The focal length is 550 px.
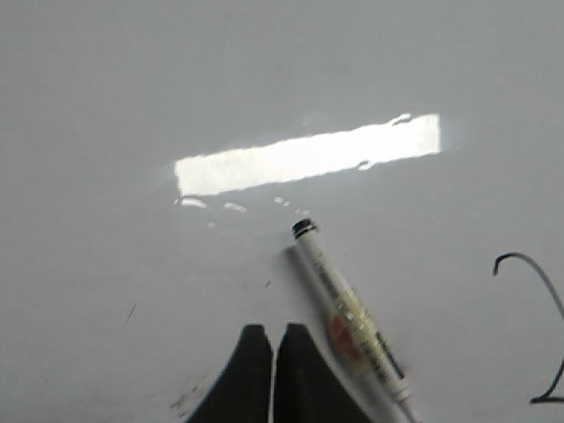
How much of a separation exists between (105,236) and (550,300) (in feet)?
0.948

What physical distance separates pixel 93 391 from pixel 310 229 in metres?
0.156

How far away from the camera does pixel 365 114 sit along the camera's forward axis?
40.2cm

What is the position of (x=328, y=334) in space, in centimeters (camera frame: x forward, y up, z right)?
(33.5, -7.4, 2.8)

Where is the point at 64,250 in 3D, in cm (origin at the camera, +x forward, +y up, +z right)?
(32.9, -2.3, -13.0)

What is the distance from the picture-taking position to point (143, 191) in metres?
0.351

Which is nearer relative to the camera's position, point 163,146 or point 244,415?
point 244,415

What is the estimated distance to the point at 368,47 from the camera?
0.427 meters

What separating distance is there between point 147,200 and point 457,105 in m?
0.240

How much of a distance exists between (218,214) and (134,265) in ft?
0.200

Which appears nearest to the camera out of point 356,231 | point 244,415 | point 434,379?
point 244,415

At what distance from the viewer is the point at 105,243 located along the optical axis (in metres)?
0.335

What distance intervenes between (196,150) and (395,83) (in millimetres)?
161

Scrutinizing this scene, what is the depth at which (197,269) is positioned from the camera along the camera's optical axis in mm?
338

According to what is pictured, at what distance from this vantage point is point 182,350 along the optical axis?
319 mm

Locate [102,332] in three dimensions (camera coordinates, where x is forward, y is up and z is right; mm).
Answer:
(316, -69, -103)

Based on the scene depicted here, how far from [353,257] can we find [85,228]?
16.8 cm

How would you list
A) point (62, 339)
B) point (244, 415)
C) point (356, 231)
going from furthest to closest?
point (356, 231), point (62, 339), point (244, 415)

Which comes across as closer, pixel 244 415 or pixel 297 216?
pixel 244 415

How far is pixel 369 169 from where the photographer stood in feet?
1.264

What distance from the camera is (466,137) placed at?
0.410 metres

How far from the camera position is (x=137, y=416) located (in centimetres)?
30.3
